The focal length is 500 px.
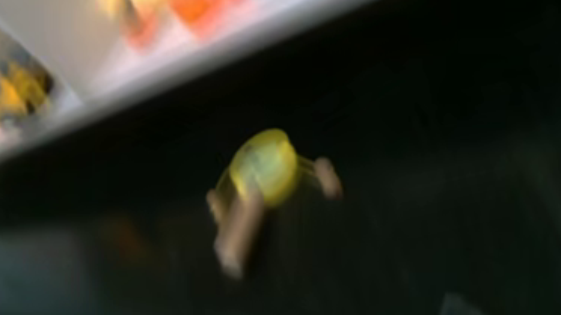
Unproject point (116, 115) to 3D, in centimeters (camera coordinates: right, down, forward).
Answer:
(-21.8, -5.6, 63.4)

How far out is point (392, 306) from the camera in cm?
24.5

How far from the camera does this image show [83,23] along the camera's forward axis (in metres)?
0.446

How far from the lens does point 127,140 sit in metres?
0.557

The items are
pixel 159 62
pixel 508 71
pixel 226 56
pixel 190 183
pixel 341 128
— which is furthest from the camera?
pixel 226 56

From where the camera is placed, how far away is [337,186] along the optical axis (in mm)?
317

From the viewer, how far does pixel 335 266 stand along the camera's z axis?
0.279 m

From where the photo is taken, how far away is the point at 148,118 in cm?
55.8

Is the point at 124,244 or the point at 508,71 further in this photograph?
the point at 124,244

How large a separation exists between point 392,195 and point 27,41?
1.056 ft

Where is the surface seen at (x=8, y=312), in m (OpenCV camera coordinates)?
(-0.272, 0.156, 0.465)

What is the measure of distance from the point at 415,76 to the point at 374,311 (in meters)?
0.163

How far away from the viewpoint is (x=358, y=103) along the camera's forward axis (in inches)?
14.01

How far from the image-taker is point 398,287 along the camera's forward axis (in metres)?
0.250

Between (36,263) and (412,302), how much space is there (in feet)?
1.349

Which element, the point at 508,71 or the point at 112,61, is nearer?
the point at 508,71

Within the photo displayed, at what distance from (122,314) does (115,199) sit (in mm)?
155

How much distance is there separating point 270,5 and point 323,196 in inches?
5.10

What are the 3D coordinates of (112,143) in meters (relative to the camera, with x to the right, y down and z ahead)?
(-0.205, -0.016, 0.579)

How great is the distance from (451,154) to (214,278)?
164 mm

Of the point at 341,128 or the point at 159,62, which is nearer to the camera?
the point at 341,128

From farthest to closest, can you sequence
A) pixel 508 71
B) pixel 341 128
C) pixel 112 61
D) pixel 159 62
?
1. pixel 112 61
2. pixel 159 62
3. pixel 341 128
4. pixel 508 71

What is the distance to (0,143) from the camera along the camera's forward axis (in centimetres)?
57.4
